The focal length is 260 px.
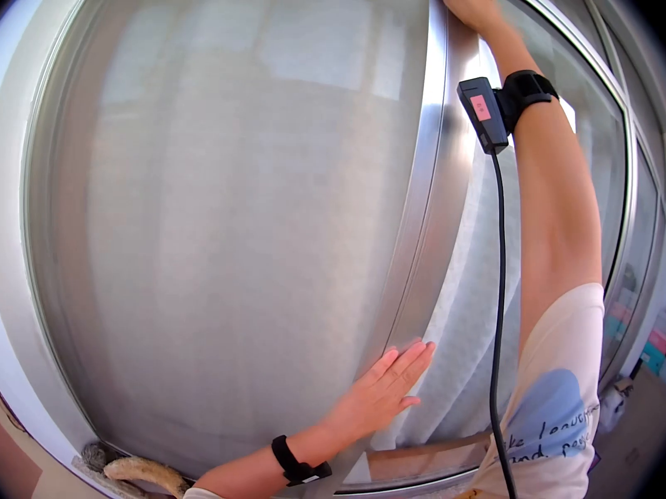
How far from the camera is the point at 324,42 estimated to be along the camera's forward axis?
33.1 centimetres

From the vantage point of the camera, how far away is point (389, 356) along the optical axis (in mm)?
283

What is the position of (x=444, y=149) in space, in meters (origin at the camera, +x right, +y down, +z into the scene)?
(0.116, -0.103, 0.233)

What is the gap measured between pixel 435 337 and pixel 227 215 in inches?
19.00

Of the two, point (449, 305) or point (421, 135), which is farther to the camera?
point (449, 305)

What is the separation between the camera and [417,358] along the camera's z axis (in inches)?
11.12

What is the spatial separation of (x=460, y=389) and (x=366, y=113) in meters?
0.728

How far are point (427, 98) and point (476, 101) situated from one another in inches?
2.46

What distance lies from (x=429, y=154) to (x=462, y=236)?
262 mm

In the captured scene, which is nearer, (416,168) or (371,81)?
(416,168)

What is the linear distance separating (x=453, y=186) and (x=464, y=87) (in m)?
0.105

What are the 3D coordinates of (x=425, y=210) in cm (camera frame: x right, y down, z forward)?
(9.4, -4.0, 24.9)

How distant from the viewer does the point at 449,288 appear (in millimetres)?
468

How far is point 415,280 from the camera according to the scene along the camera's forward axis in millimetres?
268

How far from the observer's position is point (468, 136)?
0.753 ft

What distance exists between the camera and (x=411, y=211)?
24.9cm

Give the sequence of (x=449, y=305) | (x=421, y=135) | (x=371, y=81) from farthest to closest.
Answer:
1. (x=449, y=305)
2. (x=371, y=81)
3. (x=421, y=135)

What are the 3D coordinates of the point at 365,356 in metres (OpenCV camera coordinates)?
(0.040, 0.130, 0.293)

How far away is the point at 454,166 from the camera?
0.780 feet

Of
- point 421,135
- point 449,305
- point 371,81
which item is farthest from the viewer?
point 449,305

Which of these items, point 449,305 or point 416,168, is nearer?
point 416,168

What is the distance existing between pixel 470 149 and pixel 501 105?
0.076 metres

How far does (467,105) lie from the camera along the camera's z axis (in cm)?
18.2
